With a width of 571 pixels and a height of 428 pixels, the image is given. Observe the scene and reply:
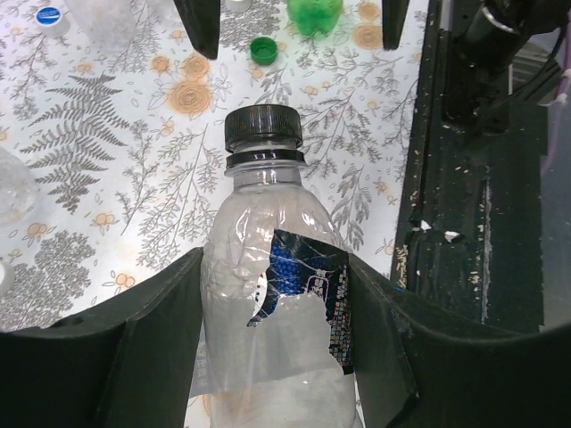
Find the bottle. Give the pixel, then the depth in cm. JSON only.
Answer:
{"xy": [268, 191], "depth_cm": 11.9}

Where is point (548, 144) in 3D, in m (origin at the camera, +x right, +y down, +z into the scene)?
(0.292, -0.079, 0.374)

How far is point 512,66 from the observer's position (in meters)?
0.407

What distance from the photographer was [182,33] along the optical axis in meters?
0.396

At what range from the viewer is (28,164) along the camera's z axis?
0.335 metres

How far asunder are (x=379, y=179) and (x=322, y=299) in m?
0.261

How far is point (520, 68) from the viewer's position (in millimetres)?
407

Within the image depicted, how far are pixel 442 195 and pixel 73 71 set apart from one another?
0.409 metres

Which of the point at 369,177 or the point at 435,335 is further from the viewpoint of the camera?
the point at 369,177

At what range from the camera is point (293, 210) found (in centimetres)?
11.6

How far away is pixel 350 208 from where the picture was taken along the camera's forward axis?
0.337 meters

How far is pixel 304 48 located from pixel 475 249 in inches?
11.07

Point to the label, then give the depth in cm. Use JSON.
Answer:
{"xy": [308, 285], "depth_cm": 10.8}

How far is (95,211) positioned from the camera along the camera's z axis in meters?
0.323

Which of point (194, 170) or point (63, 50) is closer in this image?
point (194, 170)

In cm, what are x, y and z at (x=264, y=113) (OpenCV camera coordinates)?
(-0.5, -3.6, 12.2)

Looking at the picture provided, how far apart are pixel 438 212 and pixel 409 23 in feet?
0.792

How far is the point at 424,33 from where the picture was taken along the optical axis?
1.365 ft
